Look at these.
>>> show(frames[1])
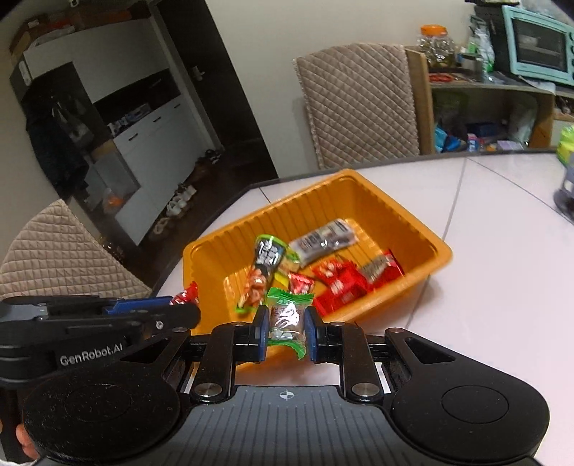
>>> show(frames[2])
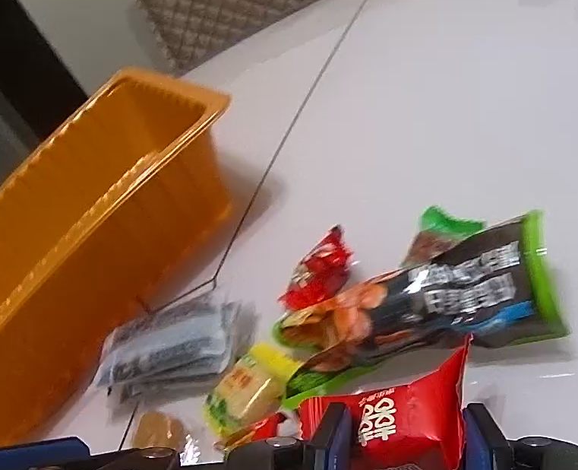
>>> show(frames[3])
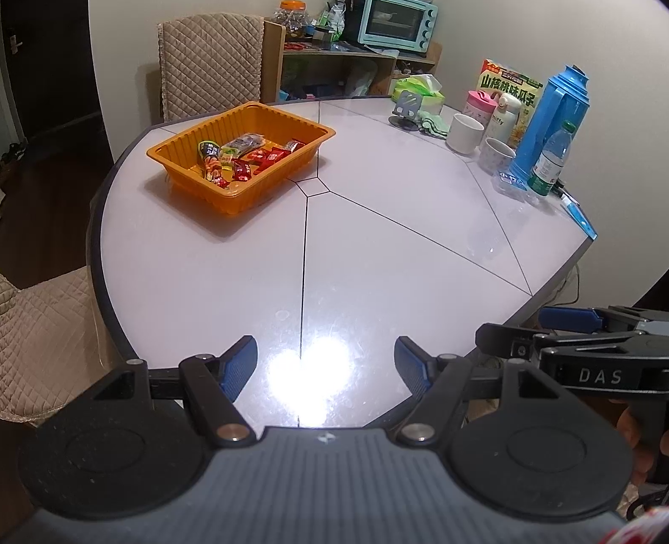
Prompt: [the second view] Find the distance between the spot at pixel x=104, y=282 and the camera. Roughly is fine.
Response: Around 12 in

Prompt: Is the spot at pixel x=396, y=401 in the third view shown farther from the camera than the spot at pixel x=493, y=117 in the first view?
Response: Nope

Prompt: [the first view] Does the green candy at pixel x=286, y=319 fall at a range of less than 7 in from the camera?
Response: Yep

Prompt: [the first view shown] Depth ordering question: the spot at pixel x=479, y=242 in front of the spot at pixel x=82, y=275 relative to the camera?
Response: Yep

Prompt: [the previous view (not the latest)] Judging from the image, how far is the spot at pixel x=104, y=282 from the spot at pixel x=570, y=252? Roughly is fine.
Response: Around 9 in

